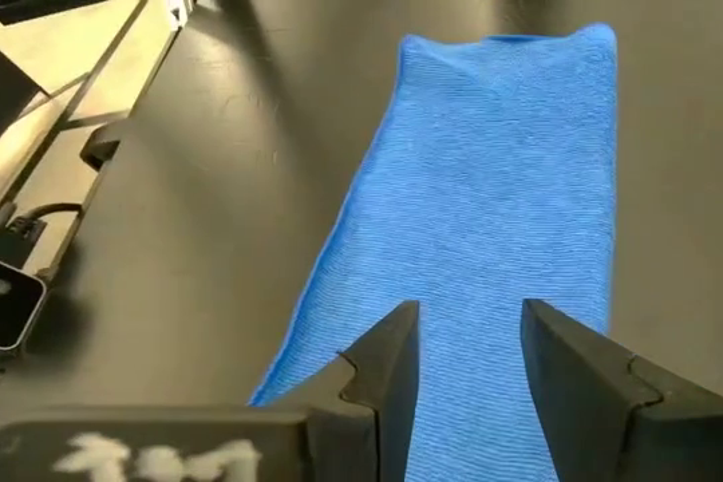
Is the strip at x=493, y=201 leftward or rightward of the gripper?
I'm going with right.

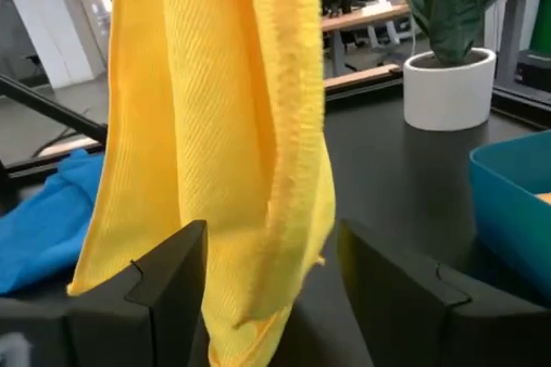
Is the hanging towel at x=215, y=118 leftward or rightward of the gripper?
I'm going with left.

